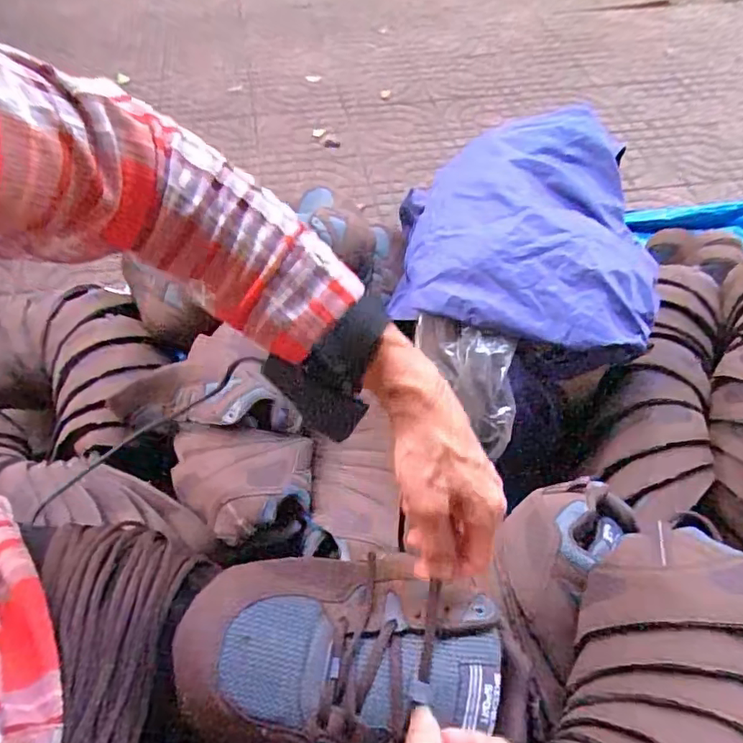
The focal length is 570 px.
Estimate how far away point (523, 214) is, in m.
0.661
